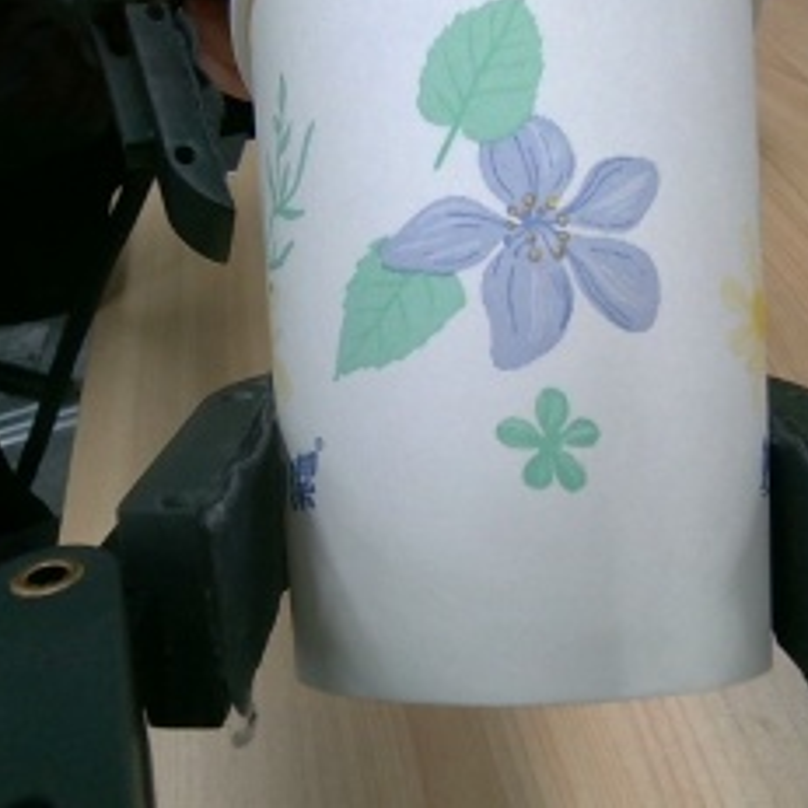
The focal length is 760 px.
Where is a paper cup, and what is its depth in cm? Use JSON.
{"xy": [505, 113], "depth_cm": 7.0}
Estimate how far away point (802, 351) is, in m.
0.284
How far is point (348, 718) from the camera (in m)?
0.219
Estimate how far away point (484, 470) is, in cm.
7.1
